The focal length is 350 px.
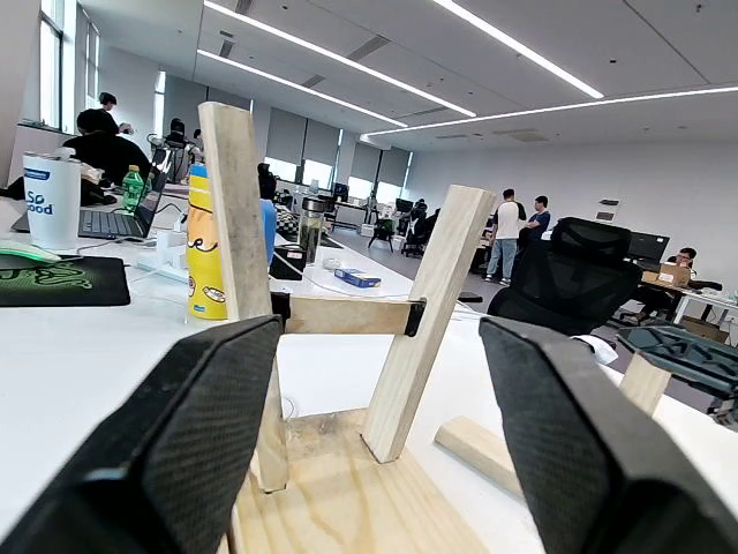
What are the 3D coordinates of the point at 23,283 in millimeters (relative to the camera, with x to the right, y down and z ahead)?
(-507, -26, 498)

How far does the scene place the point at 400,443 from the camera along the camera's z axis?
0.882 ft

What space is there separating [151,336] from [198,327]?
0.196ft

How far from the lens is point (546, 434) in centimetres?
6.7

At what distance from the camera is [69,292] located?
50.2cm

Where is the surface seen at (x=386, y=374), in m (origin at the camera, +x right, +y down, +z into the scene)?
(0.009, 0.059, 0.277)

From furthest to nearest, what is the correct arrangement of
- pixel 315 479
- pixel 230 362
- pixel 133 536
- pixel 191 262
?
pixel 191 262
pixel 315 479
pixel 230 362
pixel 133 536

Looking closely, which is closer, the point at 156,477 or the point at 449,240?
the point at 156,477

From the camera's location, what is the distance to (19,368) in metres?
0.32

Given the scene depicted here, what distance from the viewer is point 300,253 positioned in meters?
0.81

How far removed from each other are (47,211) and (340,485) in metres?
0.79

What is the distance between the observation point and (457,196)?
0.26 metres

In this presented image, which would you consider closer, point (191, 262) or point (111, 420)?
point (111, 420)

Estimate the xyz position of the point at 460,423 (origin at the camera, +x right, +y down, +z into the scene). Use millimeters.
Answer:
(84, 120, 345)

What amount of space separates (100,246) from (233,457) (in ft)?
2.98

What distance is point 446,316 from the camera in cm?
26.4

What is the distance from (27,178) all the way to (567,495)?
0.92 metres

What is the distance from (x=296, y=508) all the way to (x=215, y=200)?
181 millimetres

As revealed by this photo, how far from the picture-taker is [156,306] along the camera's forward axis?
0.52m

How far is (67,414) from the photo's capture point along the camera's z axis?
27.9cm

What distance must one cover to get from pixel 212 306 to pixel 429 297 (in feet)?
1.23

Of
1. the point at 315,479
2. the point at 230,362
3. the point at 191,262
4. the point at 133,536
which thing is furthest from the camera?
the point at 191,262

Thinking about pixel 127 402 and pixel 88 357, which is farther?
pixel 88 357
